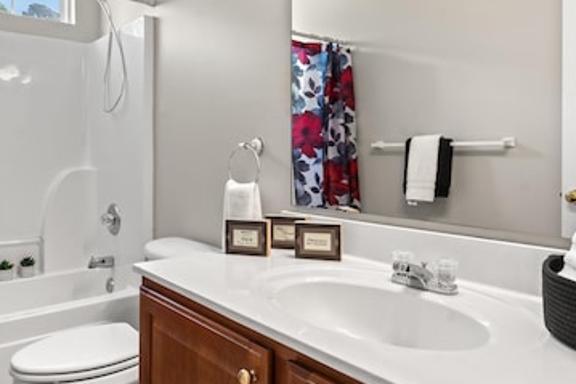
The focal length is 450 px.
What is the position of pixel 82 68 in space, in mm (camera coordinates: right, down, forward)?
(-1389, -835, 2791)

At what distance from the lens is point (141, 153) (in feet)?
7.24

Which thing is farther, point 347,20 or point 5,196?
point 5,196

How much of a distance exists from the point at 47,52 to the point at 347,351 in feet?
9.00

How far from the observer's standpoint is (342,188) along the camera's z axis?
1.46 metres

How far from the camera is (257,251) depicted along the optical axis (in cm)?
136

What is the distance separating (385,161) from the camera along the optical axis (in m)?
1.35

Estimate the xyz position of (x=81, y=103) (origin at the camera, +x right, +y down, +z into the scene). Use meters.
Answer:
(-1.40, -0.60, 2.80)

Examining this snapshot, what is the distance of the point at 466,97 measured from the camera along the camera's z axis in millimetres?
1165

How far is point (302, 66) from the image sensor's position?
1523 millimetres

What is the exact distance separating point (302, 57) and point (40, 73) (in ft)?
6.50

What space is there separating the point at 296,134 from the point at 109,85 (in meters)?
1.54

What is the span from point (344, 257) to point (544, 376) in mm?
703

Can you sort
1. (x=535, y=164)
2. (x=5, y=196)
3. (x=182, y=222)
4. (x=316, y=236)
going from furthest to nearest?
(x=5, y=196) → (x=182, y=222) → (x=316, y=236) → (x=535, y=164)

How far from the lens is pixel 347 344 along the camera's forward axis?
31.1 inches

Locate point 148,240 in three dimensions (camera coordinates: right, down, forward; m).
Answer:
(-0.72, 0.24, 2.22)

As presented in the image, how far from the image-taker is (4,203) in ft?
8.28

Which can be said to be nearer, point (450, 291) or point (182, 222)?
point (450, 291)

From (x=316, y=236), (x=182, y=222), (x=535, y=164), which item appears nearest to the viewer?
(x=535, y=164)

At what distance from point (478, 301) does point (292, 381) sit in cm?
47

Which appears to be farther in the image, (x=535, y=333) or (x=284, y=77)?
(x=284, y=77)

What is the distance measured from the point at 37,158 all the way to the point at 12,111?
33 centimetres

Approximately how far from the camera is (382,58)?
133cm
